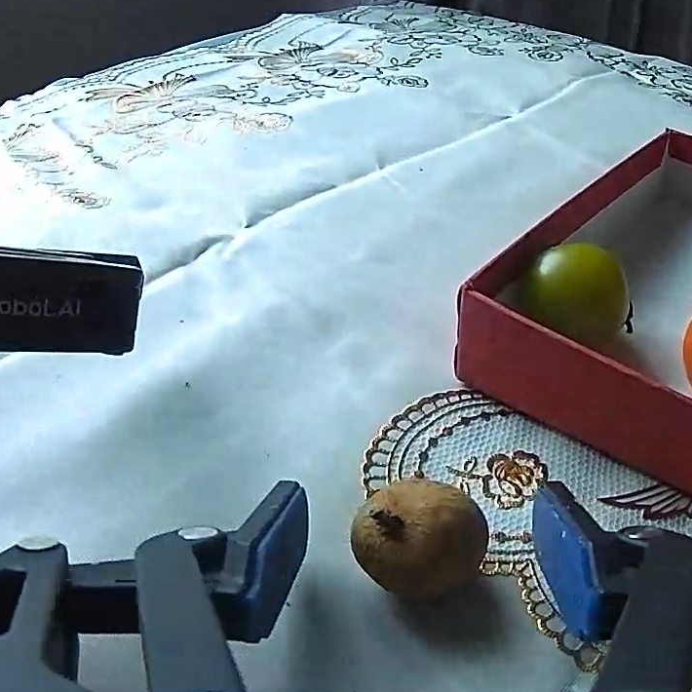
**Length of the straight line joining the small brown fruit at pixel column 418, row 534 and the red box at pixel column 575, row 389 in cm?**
6.6 cm

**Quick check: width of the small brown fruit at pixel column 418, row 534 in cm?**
3.0 cm

